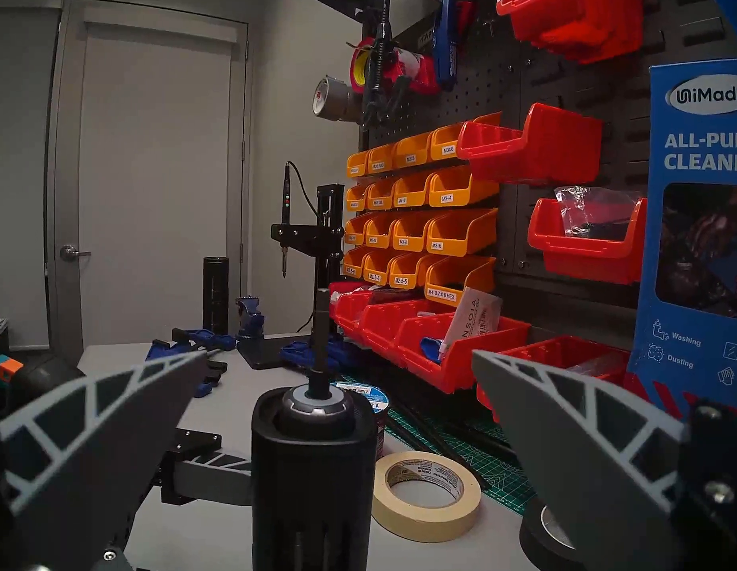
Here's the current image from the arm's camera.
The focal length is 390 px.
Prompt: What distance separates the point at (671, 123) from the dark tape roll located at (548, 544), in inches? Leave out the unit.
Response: 13

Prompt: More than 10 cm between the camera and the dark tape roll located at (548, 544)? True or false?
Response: True.

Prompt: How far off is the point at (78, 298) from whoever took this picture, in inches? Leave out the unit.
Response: 77

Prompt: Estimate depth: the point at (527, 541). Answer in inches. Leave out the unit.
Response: 13

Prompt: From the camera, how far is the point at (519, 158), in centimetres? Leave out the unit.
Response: 39

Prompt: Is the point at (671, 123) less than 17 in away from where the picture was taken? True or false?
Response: True.

